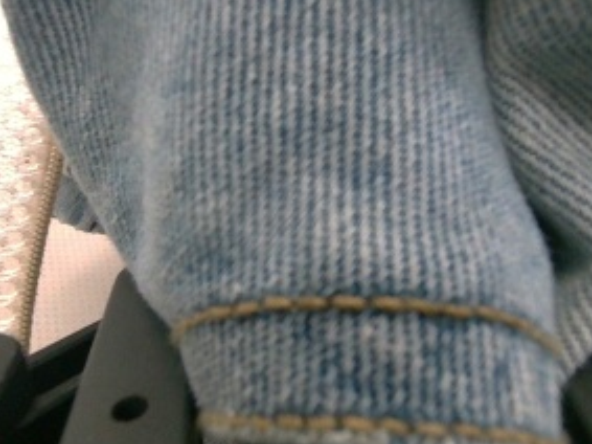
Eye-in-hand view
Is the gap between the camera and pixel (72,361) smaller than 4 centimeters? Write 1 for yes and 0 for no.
0
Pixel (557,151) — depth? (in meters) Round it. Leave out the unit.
0.06
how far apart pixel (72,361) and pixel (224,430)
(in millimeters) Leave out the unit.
40
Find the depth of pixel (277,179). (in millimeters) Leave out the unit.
51
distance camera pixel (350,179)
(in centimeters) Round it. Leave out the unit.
5
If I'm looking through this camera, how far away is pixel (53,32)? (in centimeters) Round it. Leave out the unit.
6
